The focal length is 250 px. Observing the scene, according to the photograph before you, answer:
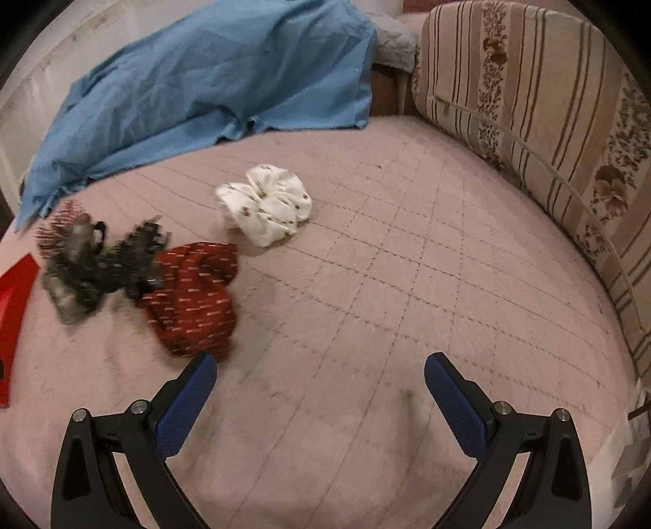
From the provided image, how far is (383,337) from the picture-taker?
148 mm

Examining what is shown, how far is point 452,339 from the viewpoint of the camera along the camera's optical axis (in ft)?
0.47

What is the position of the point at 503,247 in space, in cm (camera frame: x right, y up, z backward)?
(17.9, 3.4, -19.7)

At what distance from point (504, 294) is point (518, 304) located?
0.01 meters

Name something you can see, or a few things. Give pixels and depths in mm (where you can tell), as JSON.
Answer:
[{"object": "red dotted scrunchie", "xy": [195, 297], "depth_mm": 124}, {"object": "white scrunchie", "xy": [266, 206], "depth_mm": 195}, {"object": "striped floral cushion", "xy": [541, 106]}]

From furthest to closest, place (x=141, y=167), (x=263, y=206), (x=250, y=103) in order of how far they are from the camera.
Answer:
(x=250, y=103), (x=141, y=167), (x=263, y=206)

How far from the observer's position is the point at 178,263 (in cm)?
12.7

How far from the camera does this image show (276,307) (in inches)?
6.48

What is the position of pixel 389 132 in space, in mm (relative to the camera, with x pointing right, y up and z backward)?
(123, 269, -382)

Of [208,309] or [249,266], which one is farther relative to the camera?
[249,266]

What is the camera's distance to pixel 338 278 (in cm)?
17.9

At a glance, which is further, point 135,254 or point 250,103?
point 250,103

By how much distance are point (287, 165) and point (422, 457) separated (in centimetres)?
32.5

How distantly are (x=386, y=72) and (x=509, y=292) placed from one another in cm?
56.6

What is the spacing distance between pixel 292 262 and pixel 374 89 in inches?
20.09

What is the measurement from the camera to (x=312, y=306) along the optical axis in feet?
0.54

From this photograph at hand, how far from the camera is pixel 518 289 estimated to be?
0.16m

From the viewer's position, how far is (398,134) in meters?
0.38
